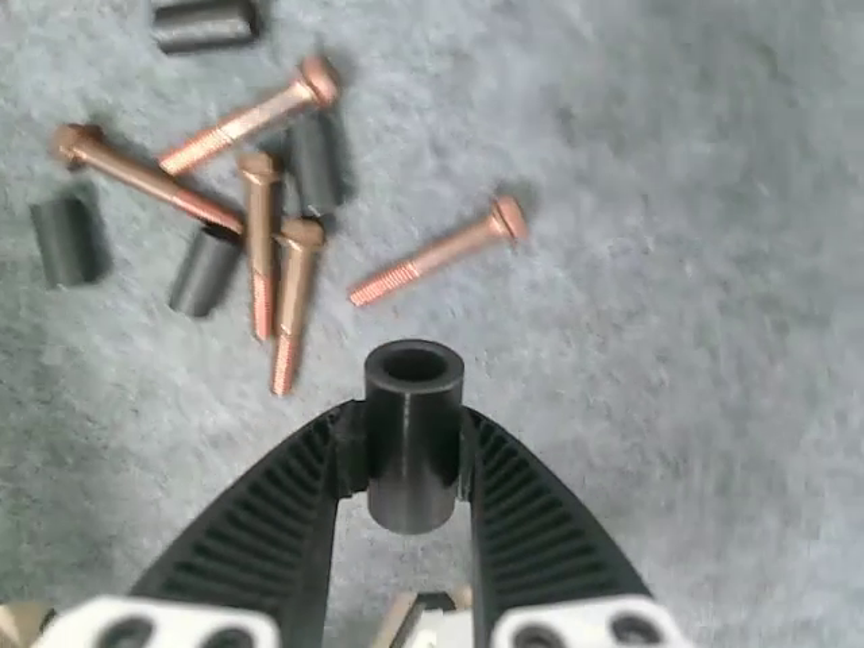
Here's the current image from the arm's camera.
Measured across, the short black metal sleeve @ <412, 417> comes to 0.018 m.
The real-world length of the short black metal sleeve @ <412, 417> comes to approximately 0.041 m.
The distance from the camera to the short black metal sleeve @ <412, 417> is 0.116 m.
